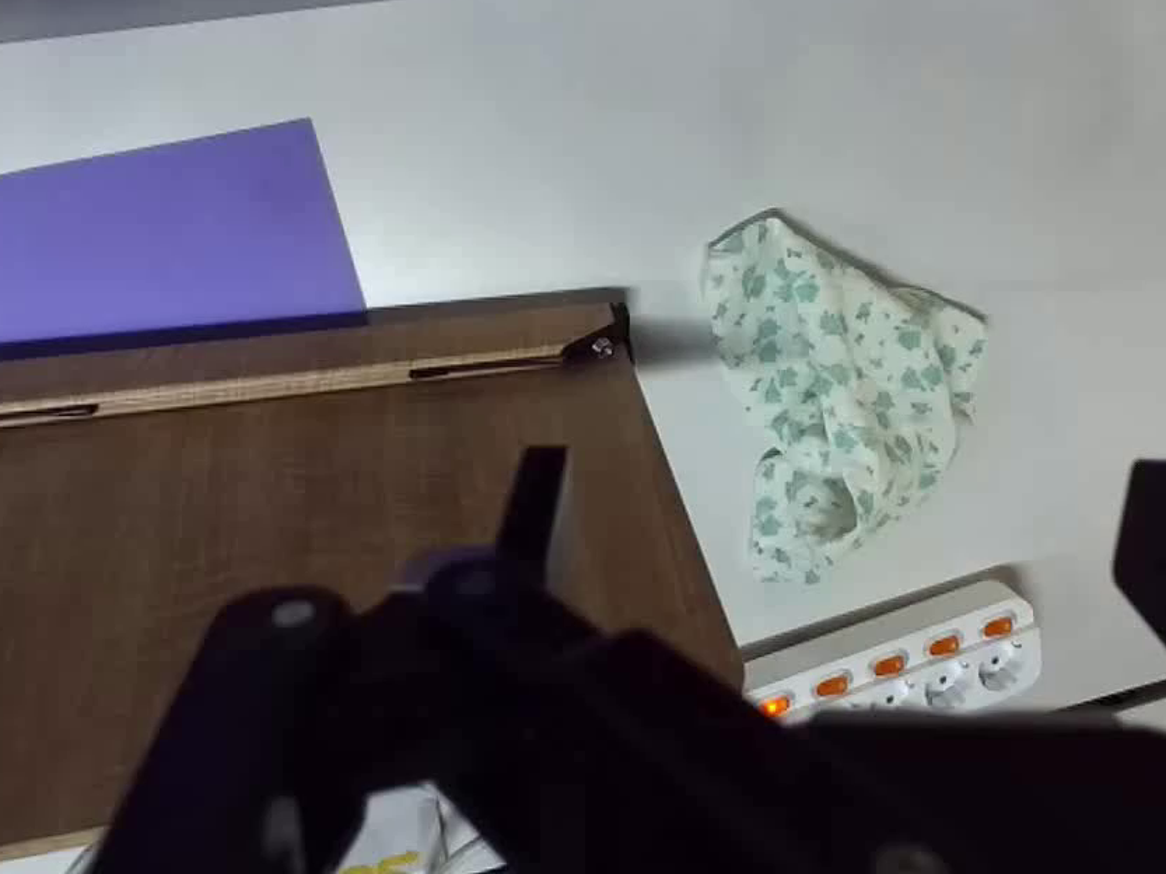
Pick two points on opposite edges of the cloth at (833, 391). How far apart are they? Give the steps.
True size ≈ 16.0 cm
Endpoints: (746, 407), (980, 365)
Size in the image = √((980 − 746)² + (407 − 365)²) = 238 px
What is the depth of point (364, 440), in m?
0.52
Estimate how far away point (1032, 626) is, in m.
0.73
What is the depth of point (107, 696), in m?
0.40
